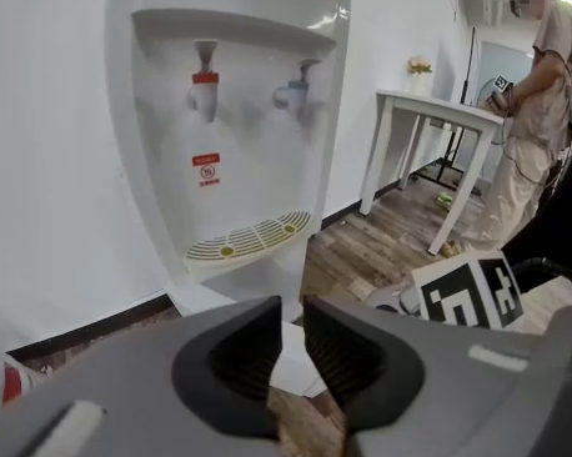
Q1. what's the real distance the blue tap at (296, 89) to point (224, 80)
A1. Approximately 8.5 cm

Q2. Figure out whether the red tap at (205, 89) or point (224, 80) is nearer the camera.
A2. The red tap at (205, 89)

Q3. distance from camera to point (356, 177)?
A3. Approximately 100.6 cm

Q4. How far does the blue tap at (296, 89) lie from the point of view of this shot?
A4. Approximately 18.3 cm

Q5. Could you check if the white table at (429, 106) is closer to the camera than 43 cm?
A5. No

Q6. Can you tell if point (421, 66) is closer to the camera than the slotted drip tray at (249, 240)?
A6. No

